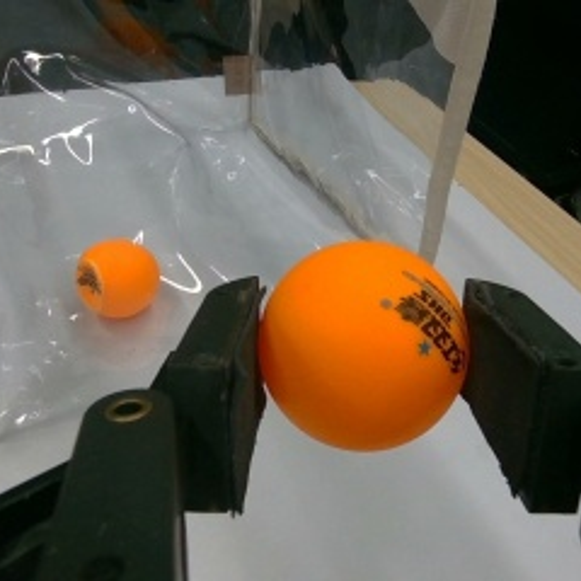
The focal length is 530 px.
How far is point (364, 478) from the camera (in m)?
0.233
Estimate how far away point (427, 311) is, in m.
0.088
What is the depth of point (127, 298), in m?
0.254
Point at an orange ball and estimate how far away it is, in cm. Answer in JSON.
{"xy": [117, 267], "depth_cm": 24.9}
